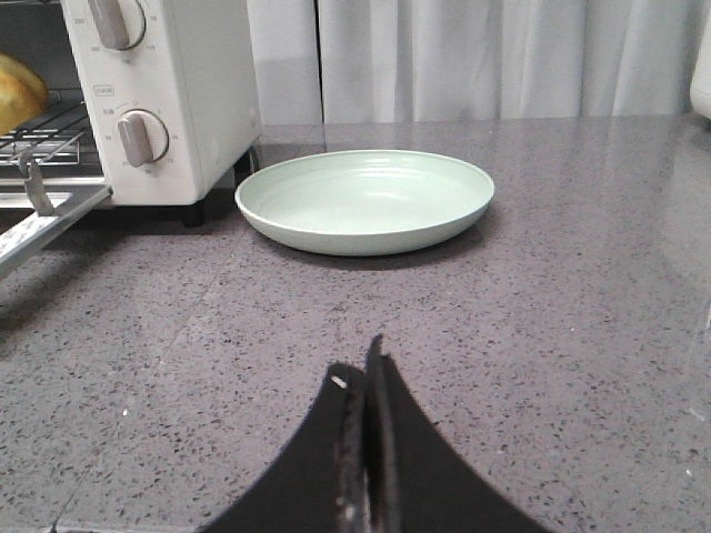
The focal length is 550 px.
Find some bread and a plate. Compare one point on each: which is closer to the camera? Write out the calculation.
Bread: at (23, 89), depth ≈ 39.8 cm
Plate: at (353, 202), depth ≈ 45.6 cm
Comparison: 39.8 < 45.6
Closer: bread
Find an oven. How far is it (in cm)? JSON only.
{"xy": [151, 116], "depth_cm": 36.9}
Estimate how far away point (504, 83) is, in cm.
71.5
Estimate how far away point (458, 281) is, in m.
0.337
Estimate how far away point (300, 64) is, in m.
0.722
